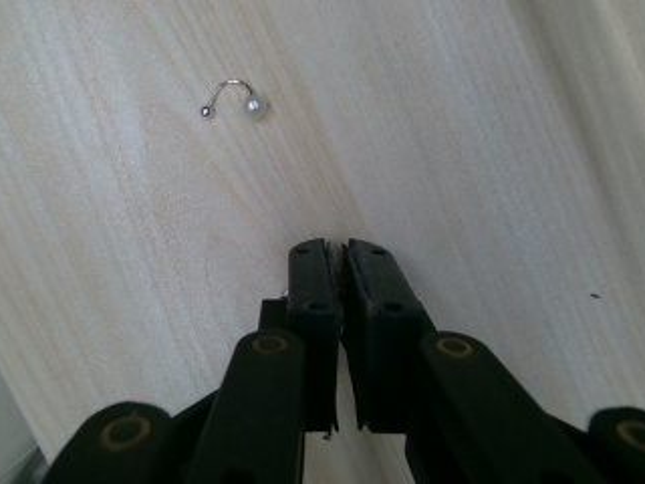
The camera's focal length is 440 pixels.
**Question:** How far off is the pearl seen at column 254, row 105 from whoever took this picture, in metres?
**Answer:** around 0.105 metres

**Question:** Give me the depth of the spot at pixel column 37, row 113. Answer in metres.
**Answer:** around 0.105 metres

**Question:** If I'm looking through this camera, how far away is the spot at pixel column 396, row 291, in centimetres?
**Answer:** around 7.5 centimetres

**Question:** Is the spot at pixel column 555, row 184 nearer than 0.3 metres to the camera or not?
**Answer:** yes

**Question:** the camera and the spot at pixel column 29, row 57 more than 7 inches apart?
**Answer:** no

